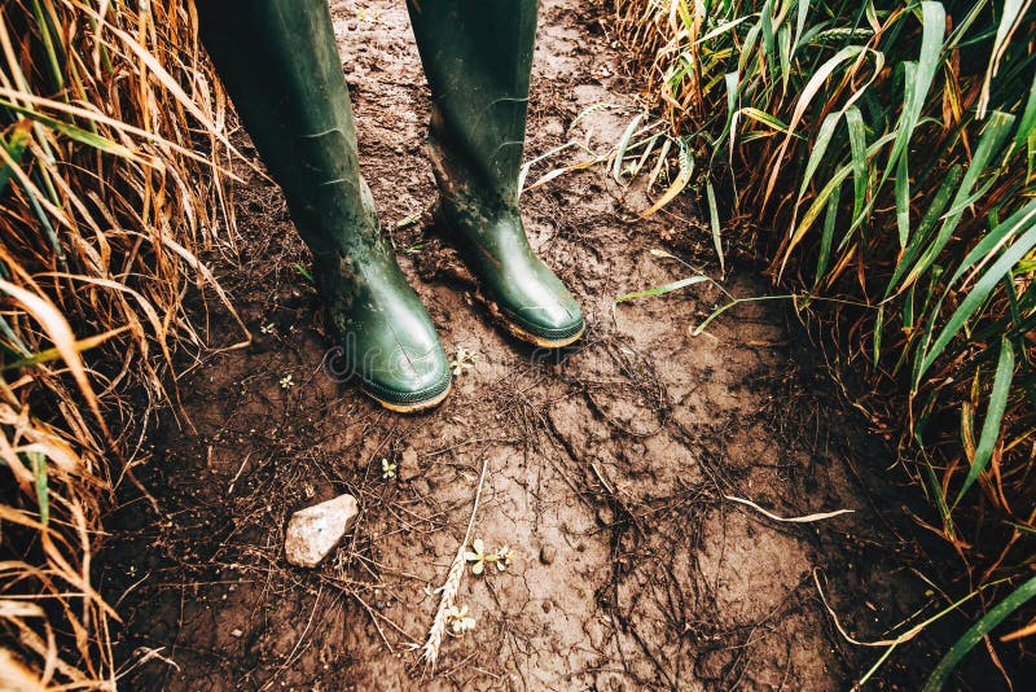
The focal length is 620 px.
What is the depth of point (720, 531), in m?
0.571
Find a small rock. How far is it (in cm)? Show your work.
Location: (317, 530)
Edges: (288, 560), (352, 496)
Size in pixels = sqrt((352 - 288)^2 + (560 - 496)^2) = 91 px
Physical size ≈ 7.9 cm
Depth = focal length * physical size / size in pixels = 620 * 7.9 / 91 = 53.8 cm
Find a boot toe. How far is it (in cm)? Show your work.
Location: (409, 379)
Edges: (364, 386), (448, 372)
Size in pixels = sqrt((448 - 364)^2 + (386 - 372)^2) = 85 px
Physical size ≈ 8.4 cm
Depth = focal length * physical size / size in pixels = 620 * 8.4 / 85 = 61.3 cm
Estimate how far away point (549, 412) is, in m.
0.633
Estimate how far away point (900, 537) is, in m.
0.563
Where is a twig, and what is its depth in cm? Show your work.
Location: (450, 585)
Edges: (426, 662), (486, 458)
Size in pixels = sqrt((486 - 426)^2 + (662 - 458)^2) = 213 px
Physical size ≈ 18.0 cm
Depth = focal length * physical size / size in pixels = 620 * 18.0 / 213 = 52.4 cm
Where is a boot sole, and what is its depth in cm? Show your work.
Location: (523, 332)
Edges: (474, 294), (569, 345)
Size in pixels = sqrt((569 - 474)^2 + (345 - 294)^2) = 108 px
Physical size ≈ 11.6 cm
Depth = focal length * physical size / size in pixels = 620 * 11.6 / 108 = 66.6 cm
